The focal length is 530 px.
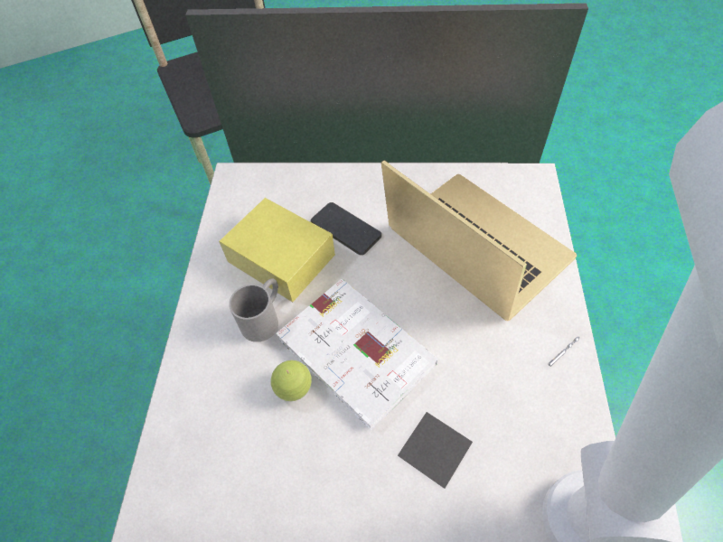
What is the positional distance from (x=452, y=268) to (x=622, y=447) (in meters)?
0.537

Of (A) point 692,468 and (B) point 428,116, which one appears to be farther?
(B) point 428,116

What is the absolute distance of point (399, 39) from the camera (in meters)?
1.087

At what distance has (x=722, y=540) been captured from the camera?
4.501 ft

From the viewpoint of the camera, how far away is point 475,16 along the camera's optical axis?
1.040m

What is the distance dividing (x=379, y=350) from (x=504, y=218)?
39.7cm

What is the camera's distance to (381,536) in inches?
30.59

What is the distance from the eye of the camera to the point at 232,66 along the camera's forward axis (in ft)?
3.797

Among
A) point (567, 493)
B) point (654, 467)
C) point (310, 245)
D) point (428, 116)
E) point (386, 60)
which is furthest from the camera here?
point (428, 116)

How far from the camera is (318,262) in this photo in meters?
1.020

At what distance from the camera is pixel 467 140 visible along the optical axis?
1.299 meters

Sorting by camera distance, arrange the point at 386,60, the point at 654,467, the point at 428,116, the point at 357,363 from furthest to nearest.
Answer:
1. the point at 428,116
2. the point at 386,60
3. the point at 357,363
4. the point at 654,467

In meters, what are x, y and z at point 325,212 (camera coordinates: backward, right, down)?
(-1.122, -0.075, -0.123)

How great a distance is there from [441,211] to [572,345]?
0.334 m

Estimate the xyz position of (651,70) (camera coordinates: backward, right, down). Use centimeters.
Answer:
(-246.1, 133.9, -92.5)

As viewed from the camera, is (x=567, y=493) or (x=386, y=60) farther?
(x=386, y=60)

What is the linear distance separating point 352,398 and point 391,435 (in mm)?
86

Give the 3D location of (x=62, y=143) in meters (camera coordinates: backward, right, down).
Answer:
(-2.351, -1.318, -0.564)

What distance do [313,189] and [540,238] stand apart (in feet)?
1.609

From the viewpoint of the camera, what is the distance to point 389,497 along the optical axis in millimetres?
807

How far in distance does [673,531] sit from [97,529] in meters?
1.433

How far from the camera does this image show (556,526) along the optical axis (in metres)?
0.743

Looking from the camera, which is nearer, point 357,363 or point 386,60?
point 357,363
